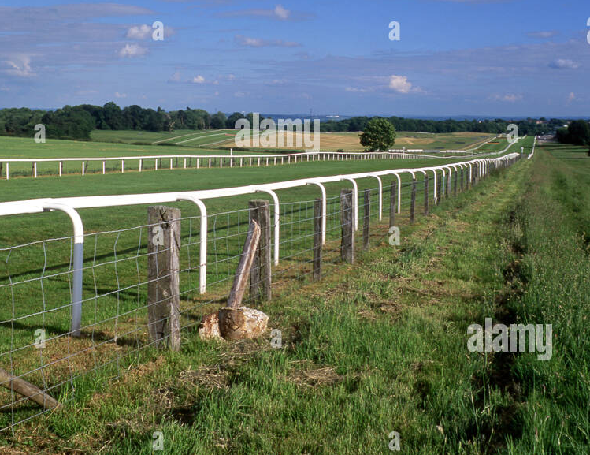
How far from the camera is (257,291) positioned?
7.51 meters

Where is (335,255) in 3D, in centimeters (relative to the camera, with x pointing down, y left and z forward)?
(44, -65, 1102)

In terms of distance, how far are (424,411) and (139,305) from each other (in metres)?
3.66

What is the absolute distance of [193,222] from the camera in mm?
14169

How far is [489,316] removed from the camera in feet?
22.9

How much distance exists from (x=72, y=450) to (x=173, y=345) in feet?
5.82

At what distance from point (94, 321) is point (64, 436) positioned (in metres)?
2.44

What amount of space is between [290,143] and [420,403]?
72263 mm

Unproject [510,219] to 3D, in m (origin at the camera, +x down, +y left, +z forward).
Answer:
(-0.20, -4.96, 16.10)

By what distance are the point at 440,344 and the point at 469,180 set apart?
22.0 m

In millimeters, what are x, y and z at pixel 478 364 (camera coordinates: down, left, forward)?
(1048, -1412, 5458)

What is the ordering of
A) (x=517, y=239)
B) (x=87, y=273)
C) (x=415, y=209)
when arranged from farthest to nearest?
(x=415, y=209) → (x=517, y=239) → (x=87, y=273)

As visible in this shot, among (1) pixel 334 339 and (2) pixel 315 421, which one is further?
(1) pixel 334 339

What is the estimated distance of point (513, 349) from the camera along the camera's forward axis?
584cm

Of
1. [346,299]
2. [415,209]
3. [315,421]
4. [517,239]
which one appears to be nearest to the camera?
[315,421]

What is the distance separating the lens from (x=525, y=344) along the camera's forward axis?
5800mm

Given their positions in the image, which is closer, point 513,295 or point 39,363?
point 39,363

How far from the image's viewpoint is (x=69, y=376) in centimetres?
508

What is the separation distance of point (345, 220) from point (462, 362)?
4.96 m

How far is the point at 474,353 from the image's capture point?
19.1 ft

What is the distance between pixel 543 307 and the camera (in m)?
6.70

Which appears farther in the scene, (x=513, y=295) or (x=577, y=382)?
(x=513, y=295)

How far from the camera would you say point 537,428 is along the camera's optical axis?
4.09m
